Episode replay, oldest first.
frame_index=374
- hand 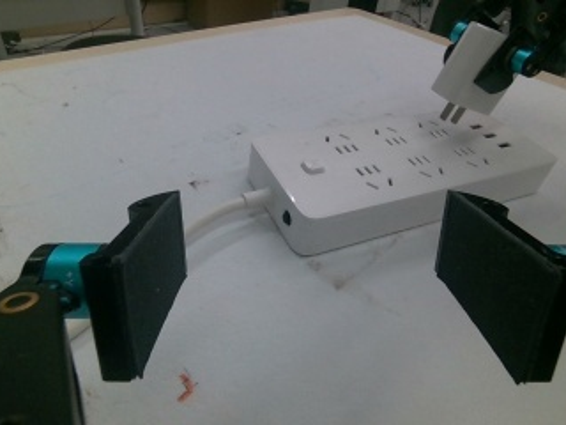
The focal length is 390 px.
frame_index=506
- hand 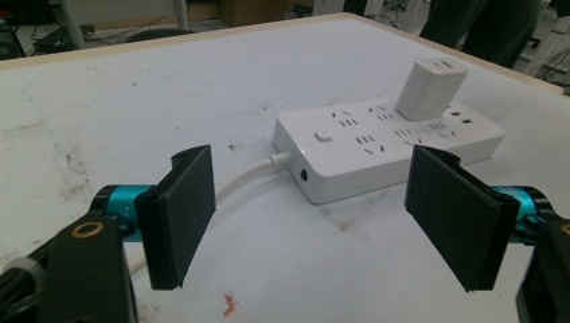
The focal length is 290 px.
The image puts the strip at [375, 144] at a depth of 24 cm.
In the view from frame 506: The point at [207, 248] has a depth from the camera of 18 cm.
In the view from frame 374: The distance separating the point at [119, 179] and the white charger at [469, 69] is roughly 24 cm.
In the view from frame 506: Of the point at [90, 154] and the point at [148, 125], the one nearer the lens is the point at [90, 154].
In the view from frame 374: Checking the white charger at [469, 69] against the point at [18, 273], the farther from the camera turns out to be the white charger at [469, 69].
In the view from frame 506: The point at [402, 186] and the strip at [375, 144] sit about 4 cm from each other.
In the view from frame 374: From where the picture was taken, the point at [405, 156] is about 26 cm away.
